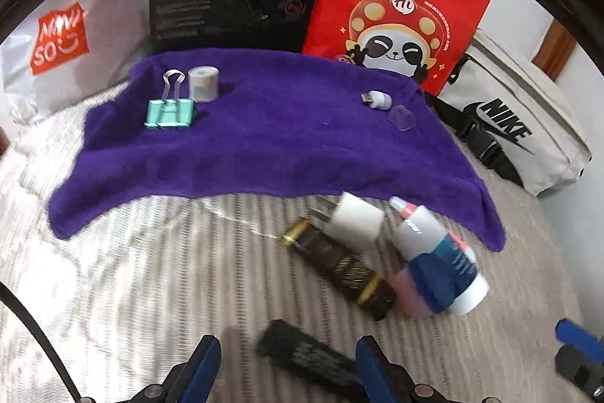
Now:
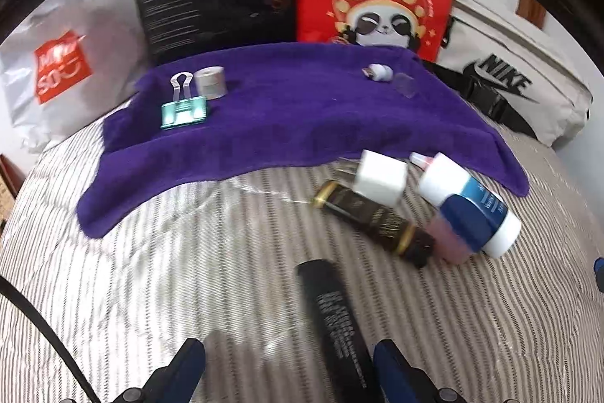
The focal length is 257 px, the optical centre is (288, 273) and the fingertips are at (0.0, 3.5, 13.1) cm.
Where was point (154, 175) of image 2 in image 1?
[128, 182]
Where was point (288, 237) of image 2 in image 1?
[251, 272]
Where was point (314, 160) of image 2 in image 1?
[293, 191]
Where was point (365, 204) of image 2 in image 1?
[334, 249]
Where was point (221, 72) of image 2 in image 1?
[215, 75]
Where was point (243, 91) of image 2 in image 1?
[235, 98]
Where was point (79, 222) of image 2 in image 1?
[49, 218]
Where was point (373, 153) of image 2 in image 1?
[352, 196]
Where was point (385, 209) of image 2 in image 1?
[353, 257]
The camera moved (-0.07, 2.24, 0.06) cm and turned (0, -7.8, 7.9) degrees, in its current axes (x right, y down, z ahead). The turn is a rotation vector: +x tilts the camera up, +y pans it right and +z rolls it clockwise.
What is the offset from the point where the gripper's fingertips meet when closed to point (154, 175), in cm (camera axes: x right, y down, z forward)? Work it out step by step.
In image 1: (128, 182)
Lens distortion: too large to triangulate
Depth by eye ≈ 15.1 cm
Right of the camera ≈ -9.3 cm
Down from the camera ≈ -6.8 cm
From the fingertips = (right, down, depth) − fingertips = (-9.3, -6.8, 15.1) − (0.0, 3.5, 13.1) = (-9.3, -10.3, 2.0) cm
Between the fingers? no
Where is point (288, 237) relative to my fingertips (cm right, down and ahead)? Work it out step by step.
In image 1: (251, 272)
Lens distortion: small
With the camera's turn undone = (251, 272) rotated by (0, 7.8, -7.9) degrees = (286, 275)
Parallax in y = 275 − 237 = 38 px
Pixels from centre = 275 − 273 = 2 px
Depth = (focal length × move down − pixels from centre × move ahead) / parallax = (257 × 2.24 − 2 × 0.06) / 38 = (575.68 − 0.12) / 38 = 575.56 / 38 = 15.1 cm
Right of the camera = (x − centre x) × depth / focal length = (288 − 288) × 15.1 / 257 = 0.0 cm
Down from the camera = (y − centre y) × depth / focal length = (237 − 273) × 15.1 / 257 = -2.1 cm
From the fingertips = (right, down, depth) − fingertips = (0.0, -2.1, 15.1) − (0.0, 3.5, 13.1) = (0.0, -5.6, 2.0) cm
Between the fingers? no
